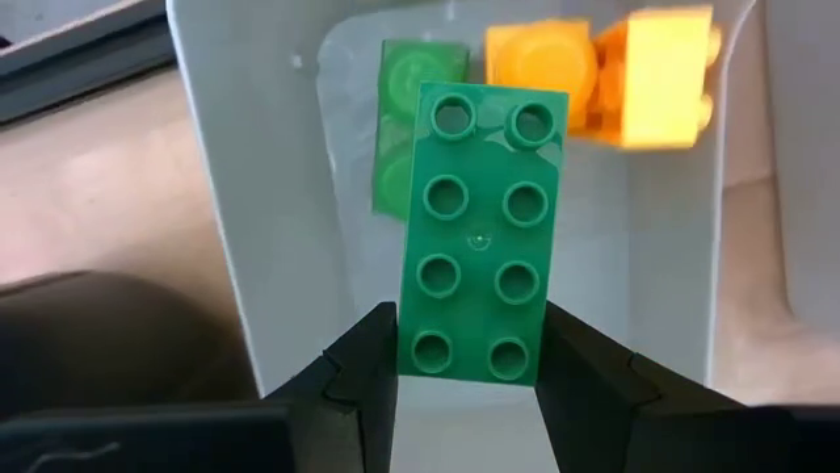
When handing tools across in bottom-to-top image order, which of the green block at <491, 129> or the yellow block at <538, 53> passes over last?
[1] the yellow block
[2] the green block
1

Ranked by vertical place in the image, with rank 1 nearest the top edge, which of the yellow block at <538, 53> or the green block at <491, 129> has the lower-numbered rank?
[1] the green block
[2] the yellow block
2

